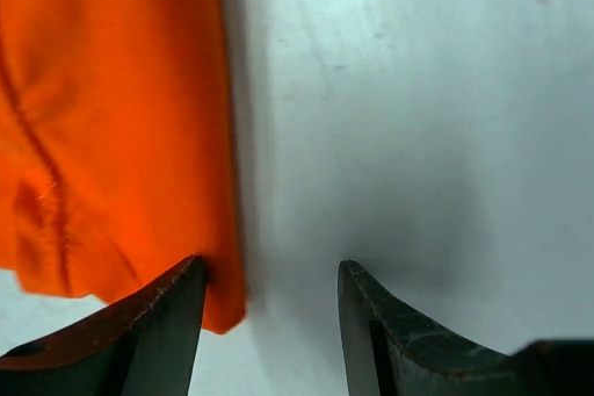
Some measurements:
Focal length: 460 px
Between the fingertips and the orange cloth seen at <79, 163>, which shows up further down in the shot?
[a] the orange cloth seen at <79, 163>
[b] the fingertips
b
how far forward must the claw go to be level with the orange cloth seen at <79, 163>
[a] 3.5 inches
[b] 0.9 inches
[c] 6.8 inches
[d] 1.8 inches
b
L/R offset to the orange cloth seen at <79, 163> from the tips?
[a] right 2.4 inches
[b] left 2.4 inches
b
